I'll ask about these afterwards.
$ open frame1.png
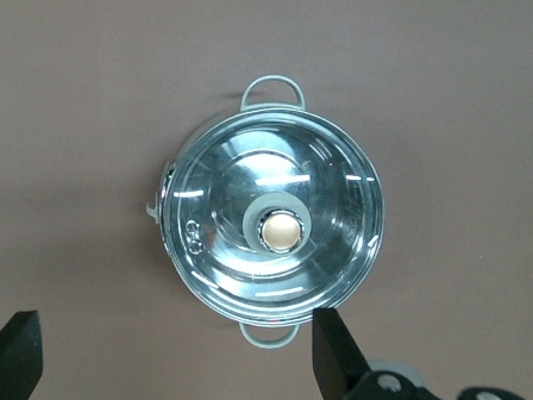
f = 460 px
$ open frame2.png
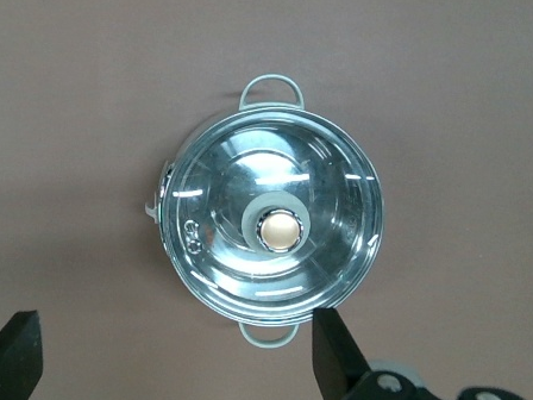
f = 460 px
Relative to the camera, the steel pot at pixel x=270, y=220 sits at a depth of 0.451 m.
